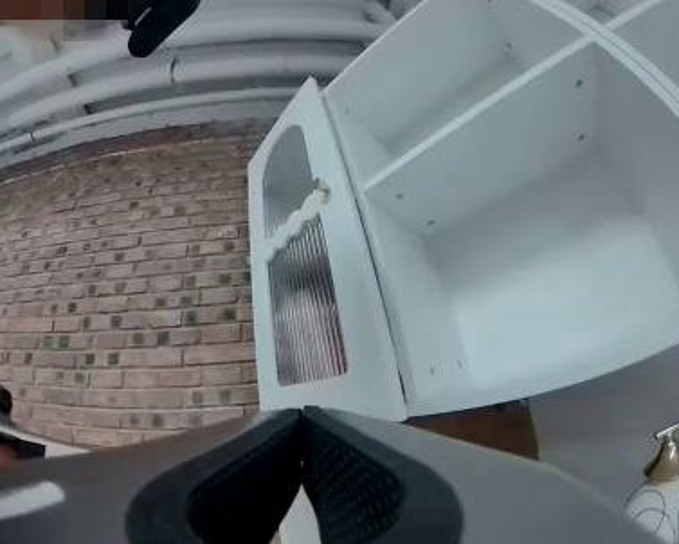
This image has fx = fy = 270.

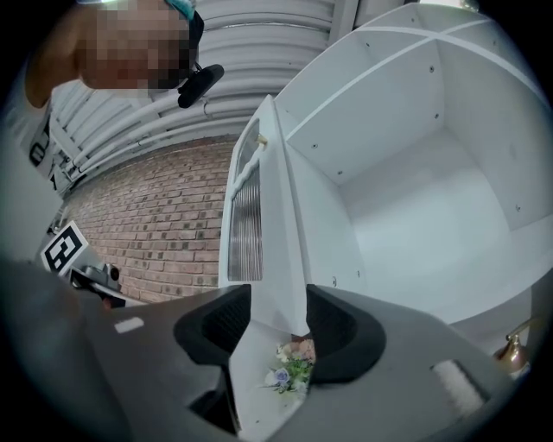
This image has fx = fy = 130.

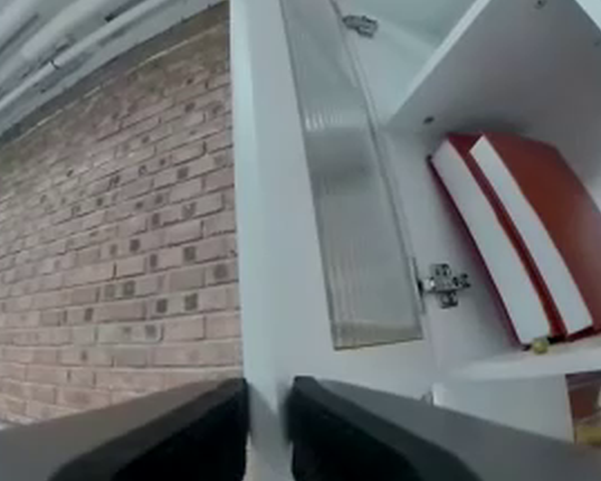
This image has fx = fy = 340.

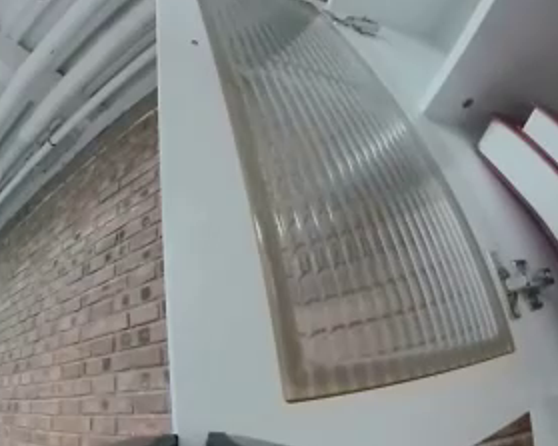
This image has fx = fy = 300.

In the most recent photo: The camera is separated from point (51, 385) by 29.0 in.
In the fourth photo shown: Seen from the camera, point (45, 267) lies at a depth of 40.7 in.
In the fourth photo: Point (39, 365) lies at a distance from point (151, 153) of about 36.0 in.
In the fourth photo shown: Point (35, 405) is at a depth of 28.7 in.
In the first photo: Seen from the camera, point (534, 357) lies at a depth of 16.3 in.
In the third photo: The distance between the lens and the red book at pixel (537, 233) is 12.0 in.
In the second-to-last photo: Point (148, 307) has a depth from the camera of 30.7 in.
